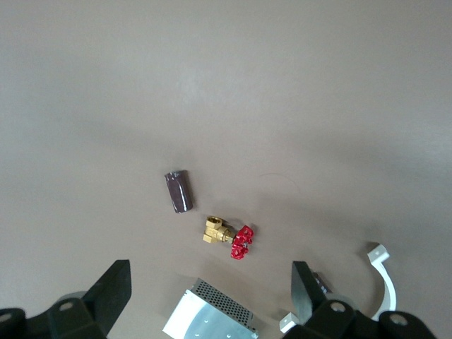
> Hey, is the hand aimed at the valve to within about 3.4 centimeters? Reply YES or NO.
NO.
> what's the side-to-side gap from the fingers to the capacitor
Left 6.3 centimeters.
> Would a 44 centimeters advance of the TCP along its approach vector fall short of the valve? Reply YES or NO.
NO.
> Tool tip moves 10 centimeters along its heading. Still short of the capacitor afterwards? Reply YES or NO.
YES.
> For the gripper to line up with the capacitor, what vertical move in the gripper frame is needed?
Up 1.3 centimeters.
